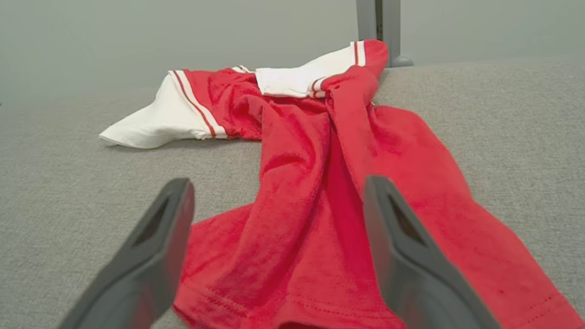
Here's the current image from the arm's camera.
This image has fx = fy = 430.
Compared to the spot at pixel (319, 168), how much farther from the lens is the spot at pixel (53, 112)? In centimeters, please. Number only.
24.0
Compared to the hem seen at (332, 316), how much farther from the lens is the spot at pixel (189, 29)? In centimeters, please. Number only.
66.6
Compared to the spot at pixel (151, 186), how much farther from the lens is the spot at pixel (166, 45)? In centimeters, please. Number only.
56.8
